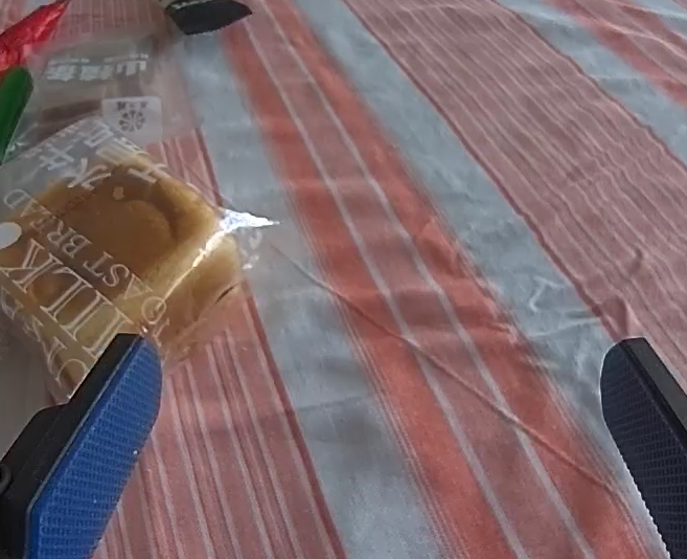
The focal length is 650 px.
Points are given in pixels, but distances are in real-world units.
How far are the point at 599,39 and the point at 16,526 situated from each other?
0.349m

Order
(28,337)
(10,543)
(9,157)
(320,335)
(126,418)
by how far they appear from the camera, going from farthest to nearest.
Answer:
(9,157)
(320,335)
(28,337)
(126,418)
(10,543)

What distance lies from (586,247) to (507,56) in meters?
0.135

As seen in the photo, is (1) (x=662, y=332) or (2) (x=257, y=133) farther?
(2) (x=257, y=133)

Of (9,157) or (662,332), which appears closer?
(662,332)

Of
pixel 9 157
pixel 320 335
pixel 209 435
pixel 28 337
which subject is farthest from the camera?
pixel 9 157

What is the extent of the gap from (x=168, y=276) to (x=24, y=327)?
4.8 centimetres

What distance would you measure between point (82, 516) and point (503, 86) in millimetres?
277

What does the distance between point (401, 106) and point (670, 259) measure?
145 millimetres

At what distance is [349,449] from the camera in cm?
19.5

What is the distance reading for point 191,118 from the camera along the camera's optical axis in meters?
0.310

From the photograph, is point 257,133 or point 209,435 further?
point 257,133

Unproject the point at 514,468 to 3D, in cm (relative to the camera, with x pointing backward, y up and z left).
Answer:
(-18.5, -5.8, -5.0)

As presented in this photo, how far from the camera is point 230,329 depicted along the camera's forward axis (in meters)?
0.228

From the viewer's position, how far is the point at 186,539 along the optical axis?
0.181m

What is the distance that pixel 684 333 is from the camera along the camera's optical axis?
203 millimetres

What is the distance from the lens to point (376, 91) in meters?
0.307

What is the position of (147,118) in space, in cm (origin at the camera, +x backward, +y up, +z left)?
(-28.2, 7.2, 9.1)

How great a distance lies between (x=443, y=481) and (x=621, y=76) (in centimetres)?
22.6

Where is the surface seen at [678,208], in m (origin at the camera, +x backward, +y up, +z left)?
(-0.237, 0.025, -0.136)

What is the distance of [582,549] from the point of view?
6.50 inches

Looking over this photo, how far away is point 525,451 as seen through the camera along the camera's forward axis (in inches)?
7.37

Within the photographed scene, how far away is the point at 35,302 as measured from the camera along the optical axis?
0.572 feet
